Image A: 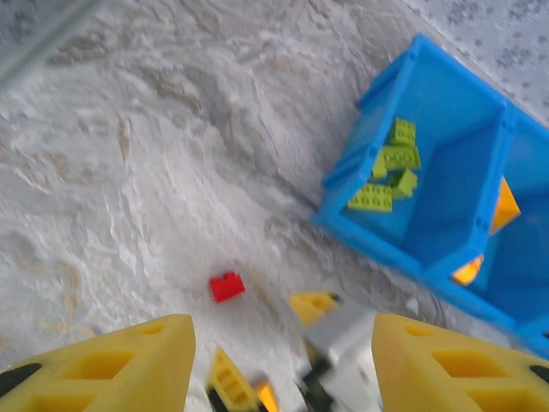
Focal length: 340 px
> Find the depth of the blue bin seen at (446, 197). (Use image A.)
0.415 metres
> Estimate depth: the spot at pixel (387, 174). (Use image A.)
0.457 metres
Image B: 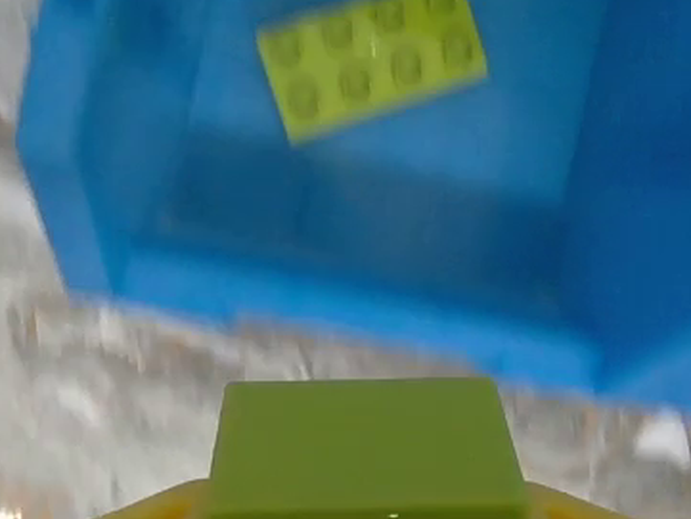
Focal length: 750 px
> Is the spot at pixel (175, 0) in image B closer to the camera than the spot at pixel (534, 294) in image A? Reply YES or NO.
YES
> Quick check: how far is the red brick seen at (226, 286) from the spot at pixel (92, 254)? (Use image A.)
0.138 metres
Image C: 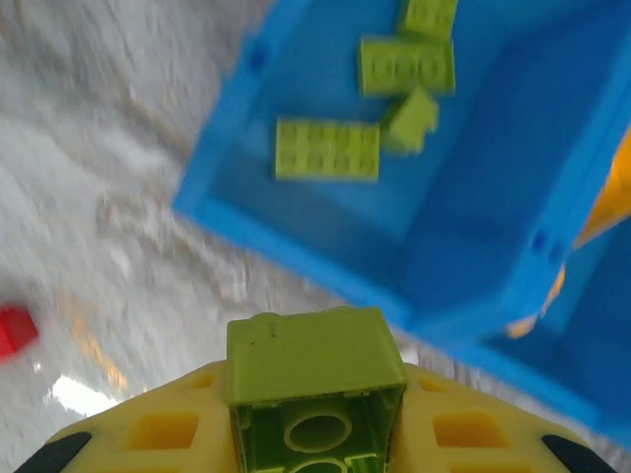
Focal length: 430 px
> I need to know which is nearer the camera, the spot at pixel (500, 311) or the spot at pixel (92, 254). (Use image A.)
The spot at pixel (92, 254)
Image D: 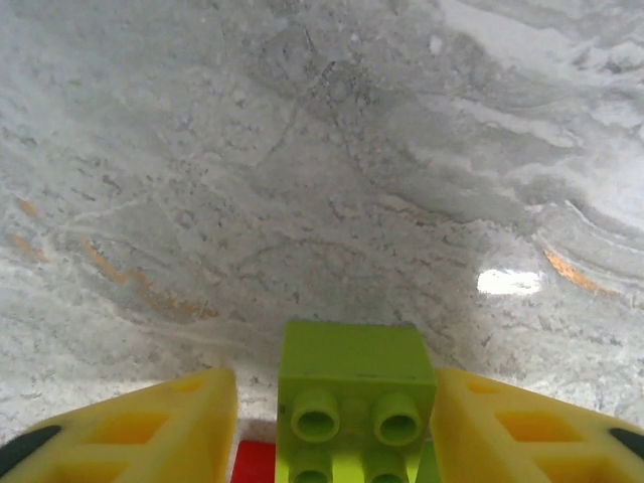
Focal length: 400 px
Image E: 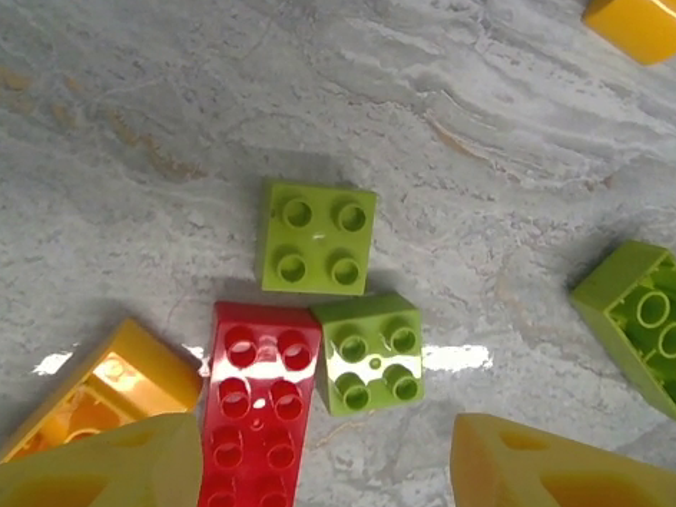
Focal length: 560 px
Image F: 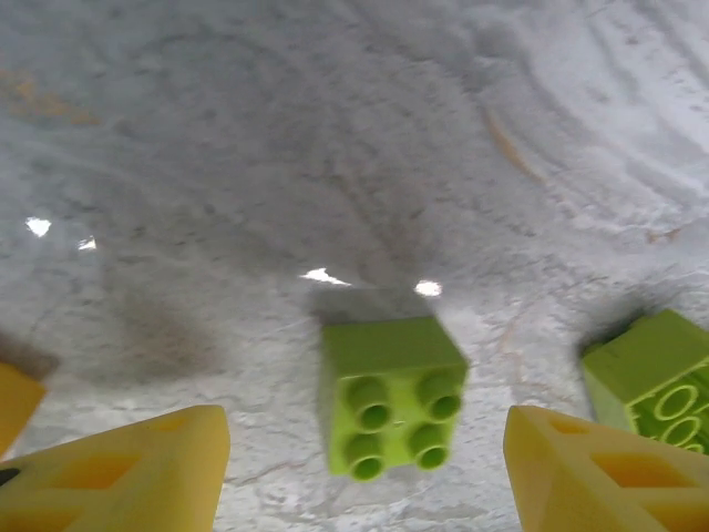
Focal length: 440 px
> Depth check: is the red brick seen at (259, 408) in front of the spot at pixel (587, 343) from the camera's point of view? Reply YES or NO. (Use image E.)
YES
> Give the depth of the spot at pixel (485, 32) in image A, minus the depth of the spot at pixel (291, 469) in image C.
0.461 metres
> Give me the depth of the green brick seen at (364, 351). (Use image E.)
0.171 metres
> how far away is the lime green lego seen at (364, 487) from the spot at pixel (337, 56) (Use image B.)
0.167 metres
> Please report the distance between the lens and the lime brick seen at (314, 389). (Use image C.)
0.070 metres
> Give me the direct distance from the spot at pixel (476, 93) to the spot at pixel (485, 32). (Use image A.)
0.221 metres
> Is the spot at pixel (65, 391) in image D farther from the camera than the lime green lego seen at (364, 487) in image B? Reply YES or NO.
YES
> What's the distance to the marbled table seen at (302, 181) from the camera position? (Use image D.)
0.081 metres
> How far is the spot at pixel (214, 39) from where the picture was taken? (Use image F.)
0.074 metres
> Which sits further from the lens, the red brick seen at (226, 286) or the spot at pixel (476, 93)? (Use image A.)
The spot at pixel (476, 93)
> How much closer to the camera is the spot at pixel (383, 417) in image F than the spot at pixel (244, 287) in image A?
0.251 metres
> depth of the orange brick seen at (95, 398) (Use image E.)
0.154 metres
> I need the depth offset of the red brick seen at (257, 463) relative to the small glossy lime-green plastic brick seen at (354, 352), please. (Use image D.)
0.021 metres
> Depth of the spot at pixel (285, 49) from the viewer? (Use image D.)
0.071 metres
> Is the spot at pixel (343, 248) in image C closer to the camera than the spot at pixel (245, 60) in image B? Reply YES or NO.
NO
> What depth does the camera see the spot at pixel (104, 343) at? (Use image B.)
0.244 metres
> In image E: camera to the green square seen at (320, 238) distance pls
0.163 metres
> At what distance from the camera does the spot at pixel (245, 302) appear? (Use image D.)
0.091 metres
